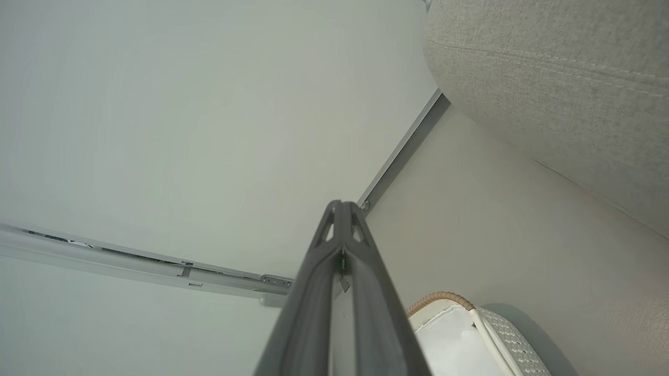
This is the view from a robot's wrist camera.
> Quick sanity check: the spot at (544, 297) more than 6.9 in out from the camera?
Yes.
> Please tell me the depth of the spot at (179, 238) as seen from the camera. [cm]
Approximately 77 cm.
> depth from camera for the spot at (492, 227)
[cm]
Approximately 50 cm.
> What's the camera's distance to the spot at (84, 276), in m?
Approximately 0.61 m.
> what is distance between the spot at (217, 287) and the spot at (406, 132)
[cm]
Approximately 73 cm.
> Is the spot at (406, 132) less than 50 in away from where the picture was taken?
Yes.
